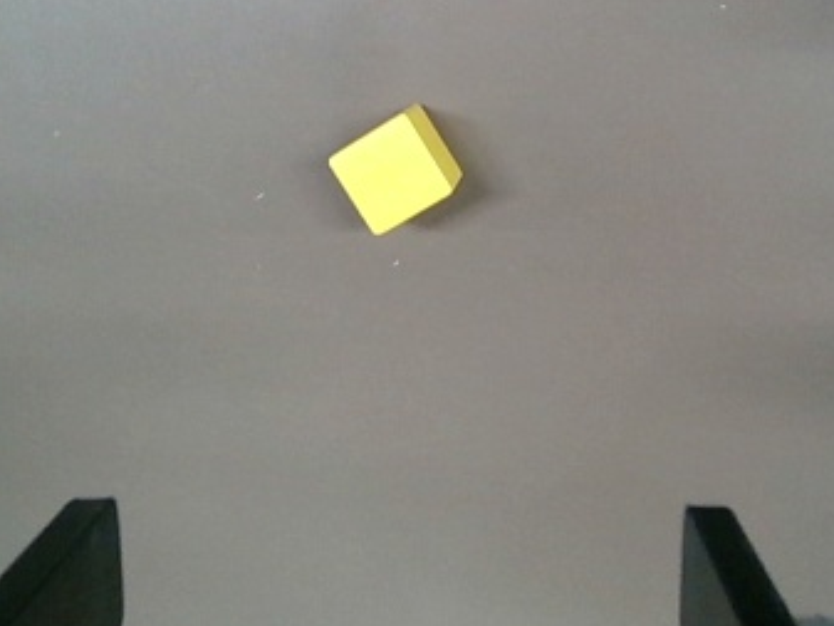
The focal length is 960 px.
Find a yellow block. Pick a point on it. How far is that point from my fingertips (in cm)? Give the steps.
Where the fingertips would meet: pixel (411, 530), depth ≈ 16.4 cm
Yellow block: pixel (399, 167), depth ≈ 49.7 cm
Forward = object depth - fingertip depth = 49.7 - 16.4 = 33.3 cm
Right of the fingertips ≈ -2.8 cm
Down from the fingertips ≈ -6.8 cm
Total distance = √(forward² + right² + down²) = √(33.3² + (-2.8)² + (-6.8)²) = 34.1 cm
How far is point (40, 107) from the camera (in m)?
0.570
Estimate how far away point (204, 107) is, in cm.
55.7
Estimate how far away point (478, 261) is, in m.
0.552
